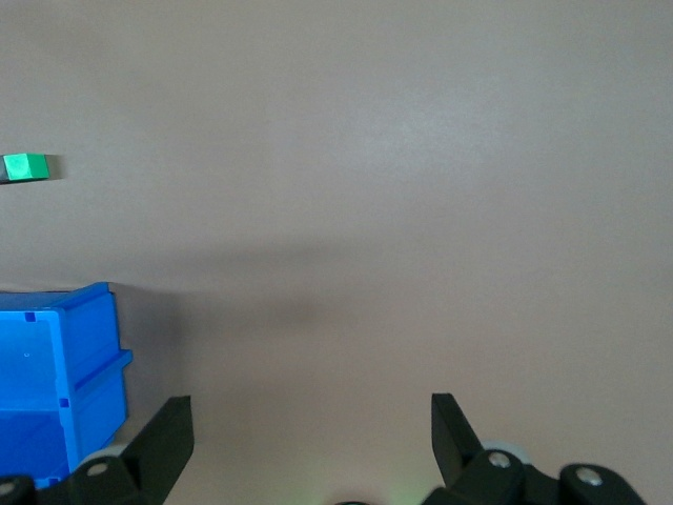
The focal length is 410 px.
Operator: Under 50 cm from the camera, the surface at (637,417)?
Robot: Nope
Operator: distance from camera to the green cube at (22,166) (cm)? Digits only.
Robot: 57.7
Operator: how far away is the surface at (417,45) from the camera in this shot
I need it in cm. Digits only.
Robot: 55.7
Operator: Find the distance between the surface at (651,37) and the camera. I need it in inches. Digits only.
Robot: 21.2
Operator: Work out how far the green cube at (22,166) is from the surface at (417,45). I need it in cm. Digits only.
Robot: 58.5
